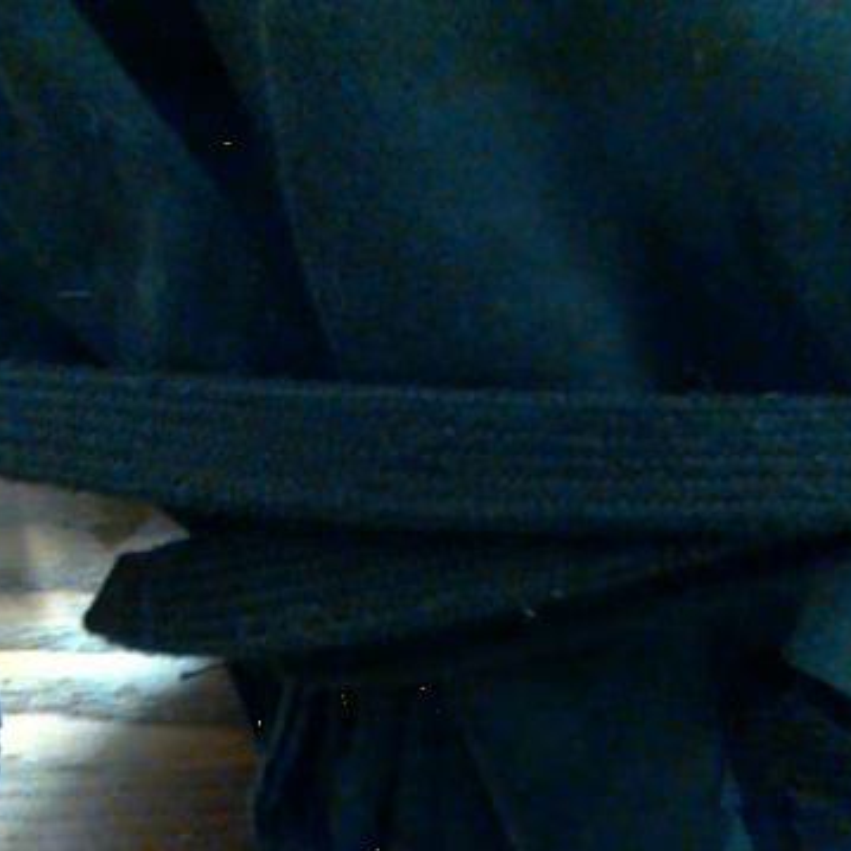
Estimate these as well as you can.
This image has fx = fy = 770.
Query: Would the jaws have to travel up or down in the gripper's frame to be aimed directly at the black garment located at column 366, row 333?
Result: up
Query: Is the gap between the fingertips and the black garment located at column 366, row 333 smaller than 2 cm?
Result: nope
